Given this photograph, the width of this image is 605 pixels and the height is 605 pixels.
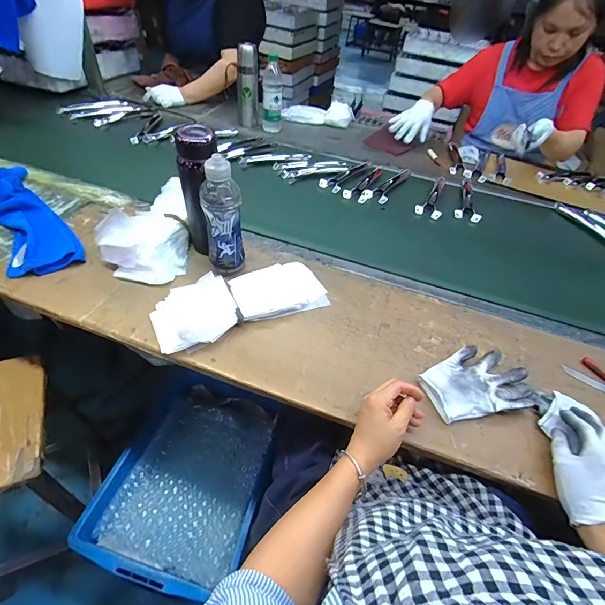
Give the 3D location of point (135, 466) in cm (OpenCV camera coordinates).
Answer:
(-40.2, 39.5, 84.6)

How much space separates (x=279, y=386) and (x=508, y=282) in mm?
859

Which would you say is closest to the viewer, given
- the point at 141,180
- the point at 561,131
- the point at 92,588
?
the point at 92,588

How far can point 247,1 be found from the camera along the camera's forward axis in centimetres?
125.0

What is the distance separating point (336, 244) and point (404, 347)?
476 mm

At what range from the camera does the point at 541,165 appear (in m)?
1.14

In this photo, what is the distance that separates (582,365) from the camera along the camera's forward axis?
62.3cm

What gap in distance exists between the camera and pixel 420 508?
38.8 cm

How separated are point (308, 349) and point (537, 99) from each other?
110.6cm

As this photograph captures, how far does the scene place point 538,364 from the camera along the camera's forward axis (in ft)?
1.99

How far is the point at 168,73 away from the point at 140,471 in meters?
1.41

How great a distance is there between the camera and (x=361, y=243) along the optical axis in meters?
1.01

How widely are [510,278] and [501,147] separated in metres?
0.51

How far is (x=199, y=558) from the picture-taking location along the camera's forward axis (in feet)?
2.55

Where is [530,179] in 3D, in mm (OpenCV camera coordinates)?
(774, -418, 1190)

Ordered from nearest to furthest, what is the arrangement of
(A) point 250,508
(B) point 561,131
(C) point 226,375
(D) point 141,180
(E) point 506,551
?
(E) point 506,551 < (C) point 226,375 < (A) point 250,508 < (B) point 561,131 < (D) point 141,180

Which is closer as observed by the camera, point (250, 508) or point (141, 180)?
point (250, 508)

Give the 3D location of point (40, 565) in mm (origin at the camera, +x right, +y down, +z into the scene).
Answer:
(-681, 684, 912)

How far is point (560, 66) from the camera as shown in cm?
104.0

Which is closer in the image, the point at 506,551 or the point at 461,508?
the point at 506,551

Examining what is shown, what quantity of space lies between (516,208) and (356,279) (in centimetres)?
61.1

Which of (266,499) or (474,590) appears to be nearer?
(474,590)

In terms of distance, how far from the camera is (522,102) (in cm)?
111.0
